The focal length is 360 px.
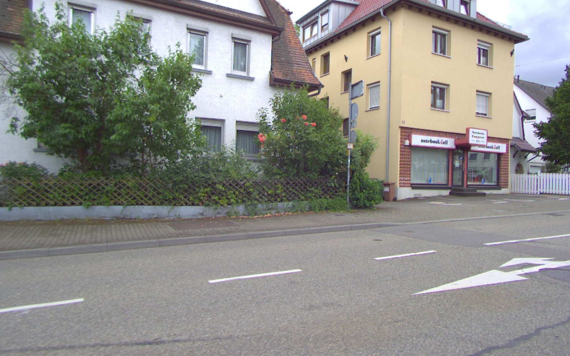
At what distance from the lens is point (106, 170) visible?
10.1 m

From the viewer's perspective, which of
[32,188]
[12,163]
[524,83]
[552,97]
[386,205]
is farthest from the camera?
[524,83]

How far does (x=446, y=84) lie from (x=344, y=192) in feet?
35.7

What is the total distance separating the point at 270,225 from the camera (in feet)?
29.8

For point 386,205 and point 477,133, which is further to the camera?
point 477,133

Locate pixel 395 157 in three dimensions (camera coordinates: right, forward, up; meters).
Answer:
(5.41, 18.01, 0.99)

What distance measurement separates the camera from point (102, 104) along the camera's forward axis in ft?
31.7

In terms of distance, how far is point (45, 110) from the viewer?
878cm

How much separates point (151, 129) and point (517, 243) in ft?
30.5

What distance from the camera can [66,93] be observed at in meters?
9.07

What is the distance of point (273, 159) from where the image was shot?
1206cm

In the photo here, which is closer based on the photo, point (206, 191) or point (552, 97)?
point (206, 191)

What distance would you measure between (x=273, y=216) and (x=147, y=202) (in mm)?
3564

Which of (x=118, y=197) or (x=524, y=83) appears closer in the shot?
(x=118, y=197)

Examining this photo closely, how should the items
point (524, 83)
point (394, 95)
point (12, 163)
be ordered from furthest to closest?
point (524, 83)
point (394, 95)
point (12, 163)

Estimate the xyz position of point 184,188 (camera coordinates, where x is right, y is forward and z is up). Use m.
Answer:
(-2.87, 10.22, -0.29)

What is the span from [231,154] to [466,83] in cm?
1545

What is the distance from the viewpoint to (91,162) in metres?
9.60

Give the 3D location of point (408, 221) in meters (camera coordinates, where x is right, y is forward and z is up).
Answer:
(3.66, 10.89, -1.22)

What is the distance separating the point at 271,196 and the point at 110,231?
4.88 m

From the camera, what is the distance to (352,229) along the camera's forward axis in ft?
31.1

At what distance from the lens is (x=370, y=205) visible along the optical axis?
13044mm

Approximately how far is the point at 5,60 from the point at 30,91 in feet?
11.7
